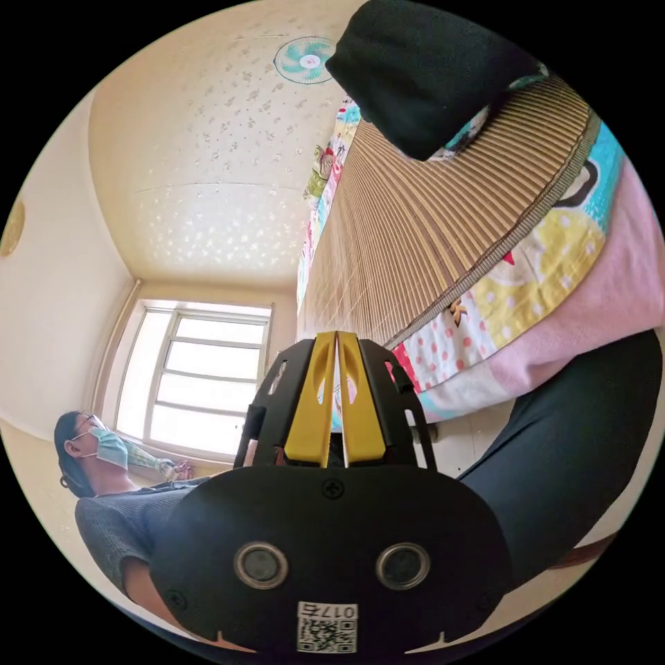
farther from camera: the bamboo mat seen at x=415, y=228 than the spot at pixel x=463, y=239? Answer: yes
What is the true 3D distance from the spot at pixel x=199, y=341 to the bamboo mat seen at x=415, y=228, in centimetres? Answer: about 269.7 cm
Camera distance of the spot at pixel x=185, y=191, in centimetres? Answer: about 113.2 cm
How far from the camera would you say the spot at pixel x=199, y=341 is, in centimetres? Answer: about 219.1 cm
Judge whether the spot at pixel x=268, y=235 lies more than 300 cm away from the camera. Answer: no
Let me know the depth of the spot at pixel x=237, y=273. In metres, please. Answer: about 2.174 m
